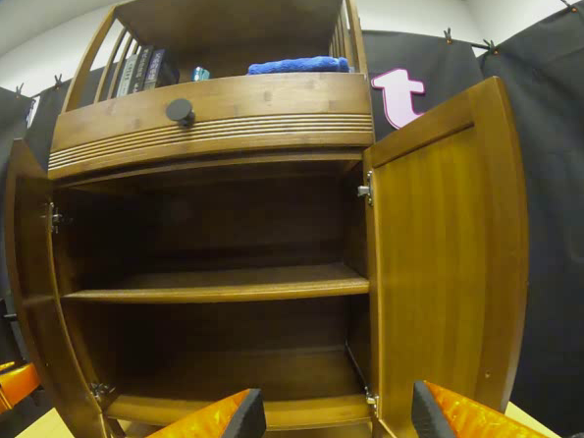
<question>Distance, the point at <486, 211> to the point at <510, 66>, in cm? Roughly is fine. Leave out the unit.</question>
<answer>124</answer>
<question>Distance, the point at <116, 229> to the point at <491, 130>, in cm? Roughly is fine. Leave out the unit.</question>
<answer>79</answer>
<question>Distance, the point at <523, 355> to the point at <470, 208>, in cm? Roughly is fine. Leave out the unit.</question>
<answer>107</answer>
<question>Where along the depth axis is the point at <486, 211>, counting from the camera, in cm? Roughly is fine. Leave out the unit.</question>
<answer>21</answer>
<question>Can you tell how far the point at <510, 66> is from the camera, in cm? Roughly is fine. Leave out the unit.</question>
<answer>91</answer>
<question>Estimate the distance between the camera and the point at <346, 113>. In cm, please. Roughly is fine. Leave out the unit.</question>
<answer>46</answer>
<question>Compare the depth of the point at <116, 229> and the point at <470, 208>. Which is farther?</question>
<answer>point at <116, 229></answer>
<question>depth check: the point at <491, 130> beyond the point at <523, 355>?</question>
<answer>no</answer>
